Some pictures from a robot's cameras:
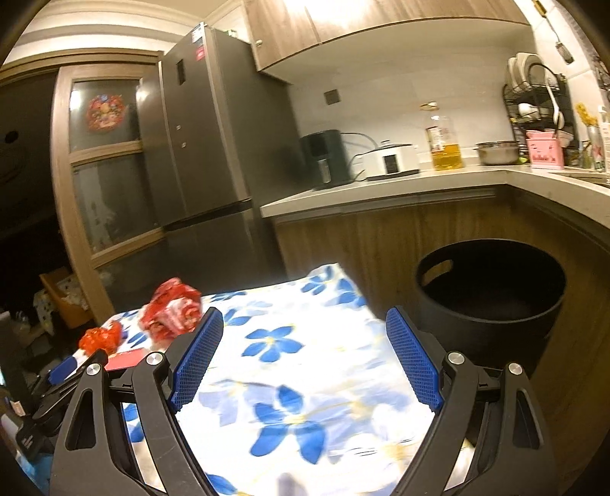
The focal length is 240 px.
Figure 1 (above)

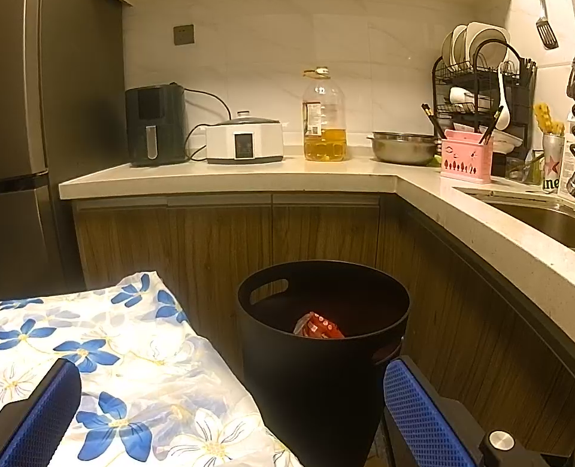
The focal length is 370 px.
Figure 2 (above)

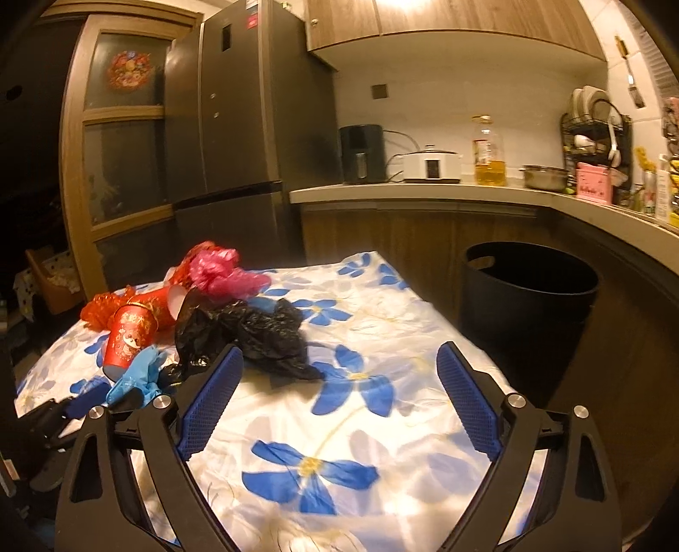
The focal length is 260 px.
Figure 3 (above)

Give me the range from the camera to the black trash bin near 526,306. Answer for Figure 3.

23.0cm

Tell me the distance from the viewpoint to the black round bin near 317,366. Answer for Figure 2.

37.2cm

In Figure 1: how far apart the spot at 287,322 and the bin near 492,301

37.0cm

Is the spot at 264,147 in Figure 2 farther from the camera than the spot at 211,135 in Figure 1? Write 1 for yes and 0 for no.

1

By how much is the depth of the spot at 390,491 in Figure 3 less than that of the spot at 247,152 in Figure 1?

81.8cm

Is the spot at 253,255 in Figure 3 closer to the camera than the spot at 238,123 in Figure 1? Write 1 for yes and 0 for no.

0

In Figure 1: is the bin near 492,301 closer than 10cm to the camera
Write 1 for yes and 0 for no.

0

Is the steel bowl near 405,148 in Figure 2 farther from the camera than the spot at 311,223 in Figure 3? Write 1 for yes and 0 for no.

1

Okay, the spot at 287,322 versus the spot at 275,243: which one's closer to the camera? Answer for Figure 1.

the spot at 287,322

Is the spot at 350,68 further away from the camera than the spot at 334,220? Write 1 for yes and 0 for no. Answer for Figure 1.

1

